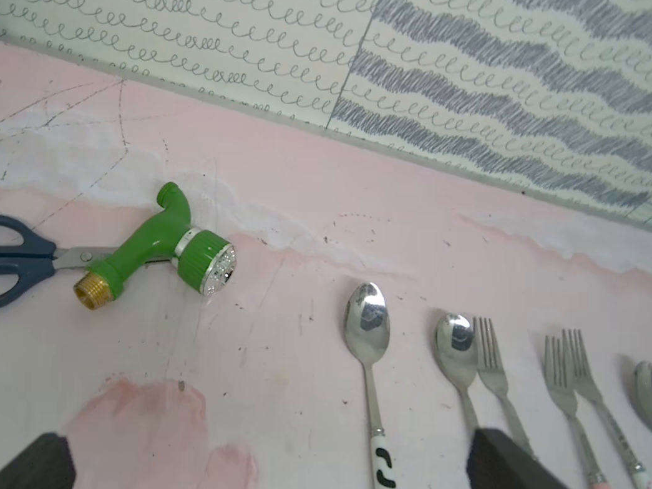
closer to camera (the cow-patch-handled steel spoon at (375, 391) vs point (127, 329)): Point (127, 329)
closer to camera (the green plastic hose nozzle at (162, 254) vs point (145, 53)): The green plastic hose nozzle at (162, 254)
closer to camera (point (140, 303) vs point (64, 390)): Point (64, 390)
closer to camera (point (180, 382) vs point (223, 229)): Point (180, 382)
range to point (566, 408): 35.9 centimeters
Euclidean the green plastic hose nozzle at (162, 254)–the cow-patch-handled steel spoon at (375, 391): 17.6 centimeters
